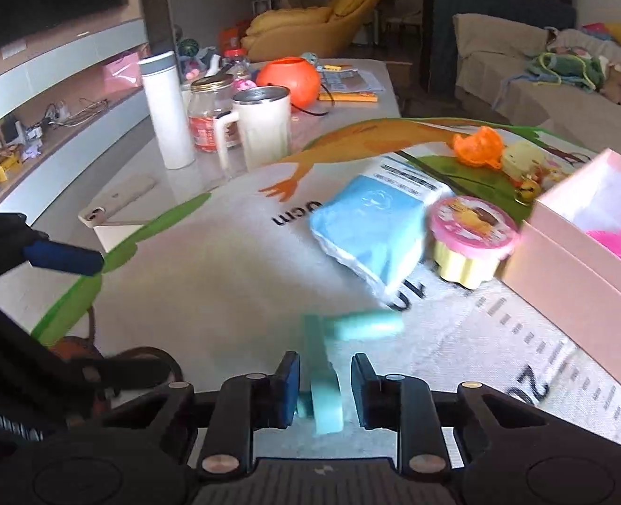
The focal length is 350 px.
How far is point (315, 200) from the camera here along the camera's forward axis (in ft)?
0.949

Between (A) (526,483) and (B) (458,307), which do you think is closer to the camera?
(A) (526,483)

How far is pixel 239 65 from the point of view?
918 millimetres

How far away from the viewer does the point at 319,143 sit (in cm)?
60.4

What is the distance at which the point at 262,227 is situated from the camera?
26.8 centimetres

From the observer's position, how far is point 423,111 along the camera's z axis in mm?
1454

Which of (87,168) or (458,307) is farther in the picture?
(87,168)

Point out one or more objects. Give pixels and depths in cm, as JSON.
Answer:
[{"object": "pink-lidded yellow cup", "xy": [472, 242], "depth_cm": 18.3}, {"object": "cream mug", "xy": [263, 129], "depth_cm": 49.5}, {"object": "white bottle", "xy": [166, 110], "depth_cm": 54.8}, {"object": "teal plastic toy", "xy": [324, 383], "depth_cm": 12.2}, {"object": "orange toy", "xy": [479, 145], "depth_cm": 32.1}, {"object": "blue cotton pack", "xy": [371, 232], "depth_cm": 20.6}]

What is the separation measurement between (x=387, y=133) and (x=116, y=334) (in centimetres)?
35.3

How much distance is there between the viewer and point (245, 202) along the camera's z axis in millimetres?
294

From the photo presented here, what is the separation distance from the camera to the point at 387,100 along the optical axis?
0.846m

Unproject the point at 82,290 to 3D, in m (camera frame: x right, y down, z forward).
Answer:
(-0.176, 0.026, 0.227)

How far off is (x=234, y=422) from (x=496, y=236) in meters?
0.178

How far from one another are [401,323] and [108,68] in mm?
2488

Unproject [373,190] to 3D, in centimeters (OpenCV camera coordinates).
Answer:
(4.1, -4.1, 22.6)

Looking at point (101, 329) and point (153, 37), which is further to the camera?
point (153, 37)

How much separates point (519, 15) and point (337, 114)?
1.756 meters

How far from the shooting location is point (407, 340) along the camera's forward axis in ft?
0.616
